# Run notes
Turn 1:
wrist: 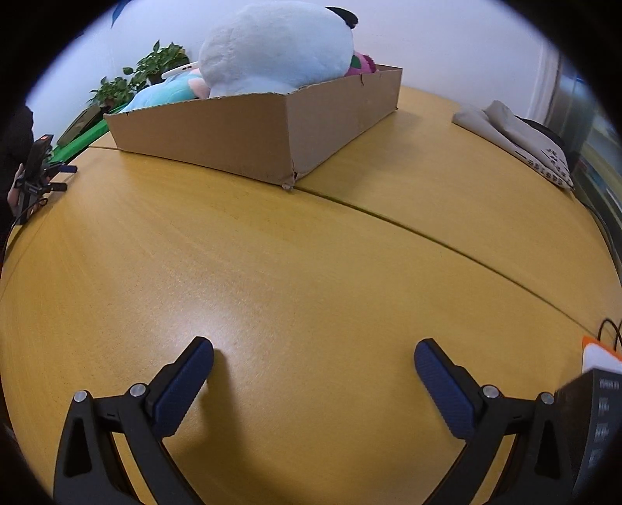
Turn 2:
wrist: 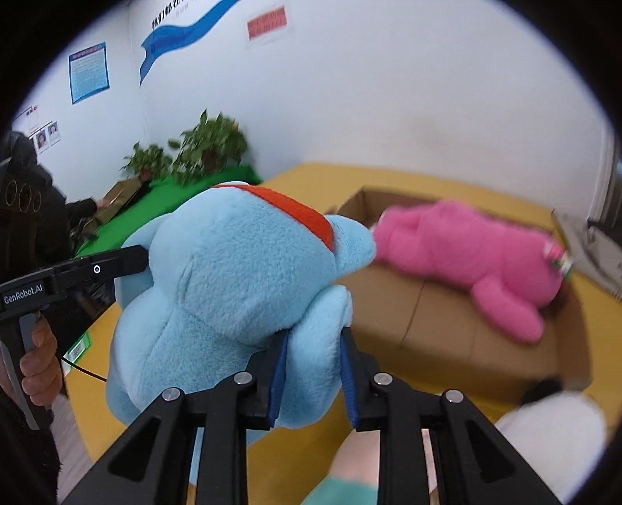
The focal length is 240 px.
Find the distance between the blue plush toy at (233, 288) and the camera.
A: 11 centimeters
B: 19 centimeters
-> A: 11 centimeters
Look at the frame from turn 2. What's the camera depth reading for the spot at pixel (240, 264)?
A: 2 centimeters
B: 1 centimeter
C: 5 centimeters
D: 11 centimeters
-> D: 11 centimeters
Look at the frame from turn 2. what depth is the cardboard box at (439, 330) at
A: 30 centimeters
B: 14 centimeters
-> A: 30 centimeters
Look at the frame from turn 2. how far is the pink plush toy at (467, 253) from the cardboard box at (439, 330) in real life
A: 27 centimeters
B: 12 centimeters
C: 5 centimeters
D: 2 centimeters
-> B: 12 centimeters
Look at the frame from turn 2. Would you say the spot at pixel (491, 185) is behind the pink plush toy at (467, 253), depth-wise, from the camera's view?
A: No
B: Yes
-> B: Yes
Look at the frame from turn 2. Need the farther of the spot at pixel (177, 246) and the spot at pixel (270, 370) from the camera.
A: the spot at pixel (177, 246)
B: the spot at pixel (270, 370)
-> A: the spot at pixel (177, 246)
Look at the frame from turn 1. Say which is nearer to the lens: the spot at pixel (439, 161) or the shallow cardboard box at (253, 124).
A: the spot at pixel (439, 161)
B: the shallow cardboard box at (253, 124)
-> B: the shallow cardboard box at (253, 124)
